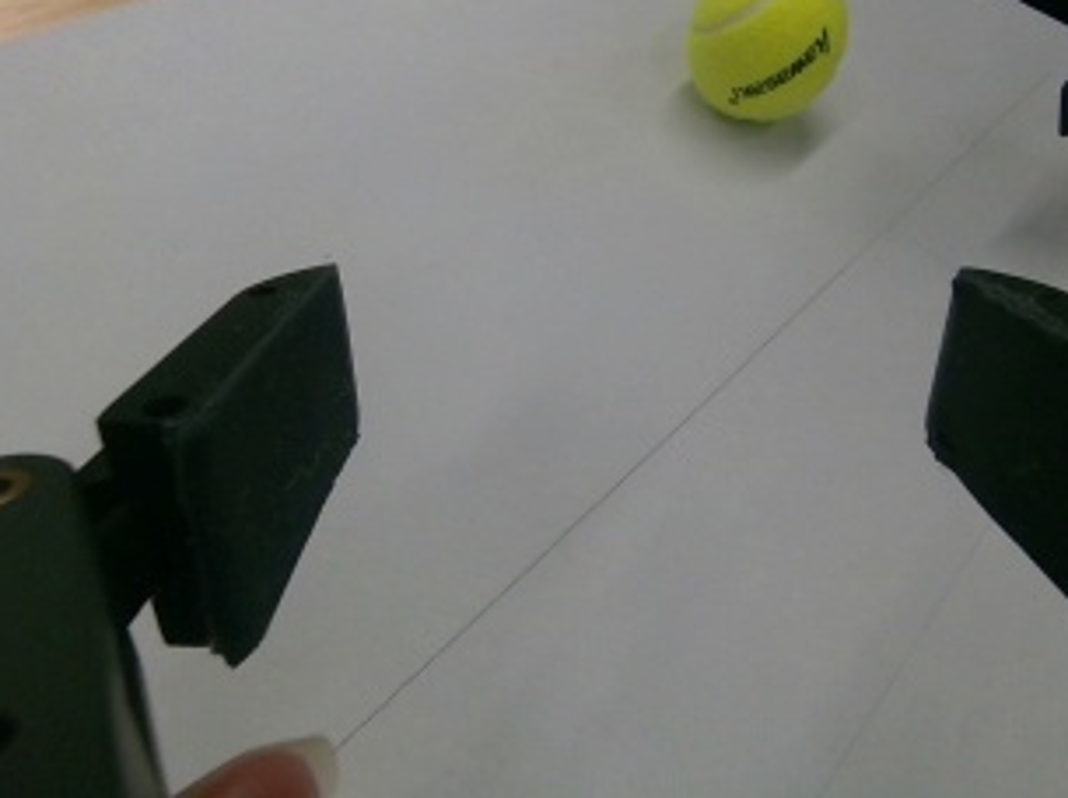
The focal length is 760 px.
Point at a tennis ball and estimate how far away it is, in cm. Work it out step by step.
Location: (768, 33)
Opposite edges: (691, 40), (845, 40)
Size in the image = 845 - 691 = 154 px
True size ~ 6.1 cm
Depth = focal length * true size / size in the image = 760 * 6.1 / 154 = 30.1 cm
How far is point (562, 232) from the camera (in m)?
0.285
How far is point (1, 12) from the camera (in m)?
0.343
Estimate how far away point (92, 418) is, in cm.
21.4
